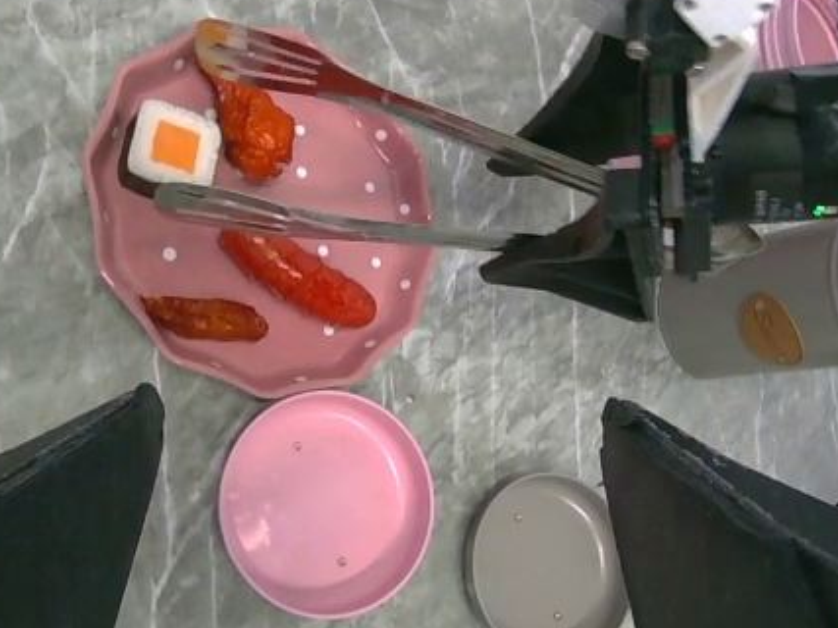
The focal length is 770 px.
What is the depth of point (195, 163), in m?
0.366
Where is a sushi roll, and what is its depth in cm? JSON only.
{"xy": [173, 144], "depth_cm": 36.1}
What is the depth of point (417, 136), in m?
0.484
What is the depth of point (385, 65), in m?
0.478
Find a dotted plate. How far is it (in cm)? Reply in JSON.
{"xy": [358, 167], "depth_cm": 44.4}
